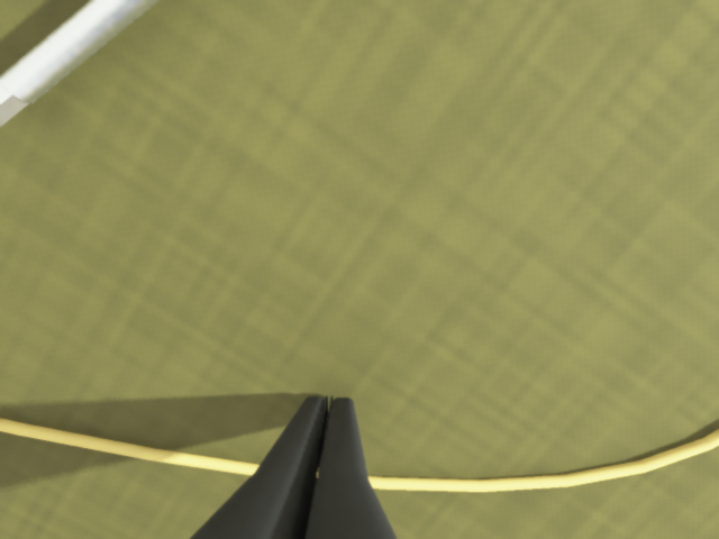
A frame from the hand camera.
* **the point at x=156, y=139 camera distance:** 11.0 cm.
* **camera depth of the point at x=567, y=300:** 12.0 cm.
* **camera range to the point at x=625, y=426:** 12.9 cm.
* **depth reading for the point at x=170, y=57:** 10.5 cm.
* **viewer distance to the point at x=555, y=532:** 13.8 cm.
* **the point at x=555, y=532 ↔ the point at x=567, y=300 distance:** 7.7 cm.
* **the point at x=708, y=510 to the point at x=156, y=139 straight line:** 19.3 cm.
